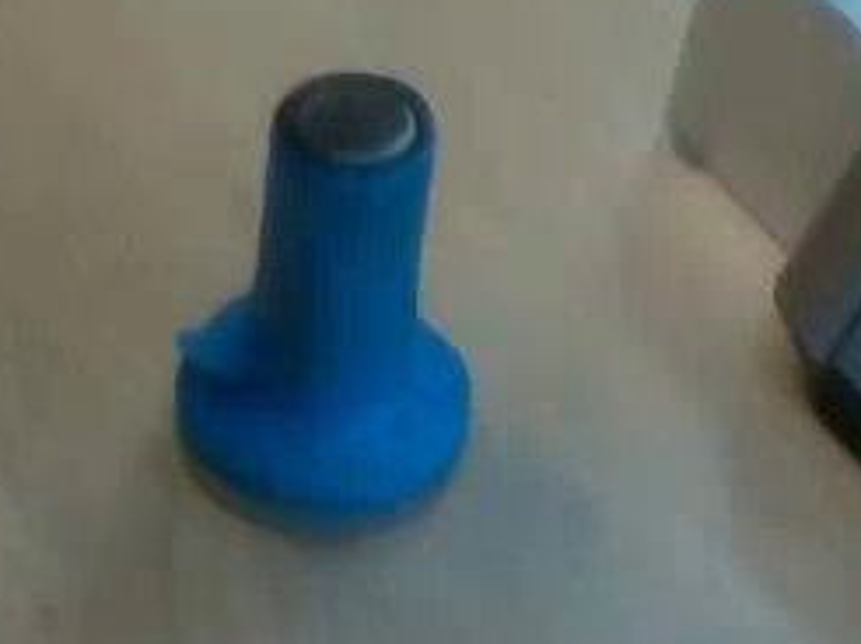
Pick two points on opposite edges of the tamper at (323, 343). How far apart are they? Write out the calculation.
True size ≈ 7.6 cm
Edge pixels: (323, 75), (323, 533)
Size in the image = 533 - 75 = 458 px
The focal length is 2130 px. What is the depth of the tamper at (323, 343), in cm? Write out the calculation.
Distance = focal length × true size / size in the image = 2130 × 7.6 / 458 = 35.3 cm
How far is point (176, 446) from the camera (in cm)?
36.7
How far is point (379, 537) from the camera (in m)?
0.36
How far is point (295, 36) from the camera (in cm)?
43.8
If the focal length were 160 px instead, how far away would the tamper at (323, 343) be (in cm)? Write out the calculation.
Distance = focal length × true size / size in the image = 160 × 7.6 / 458 = 2.7 cm
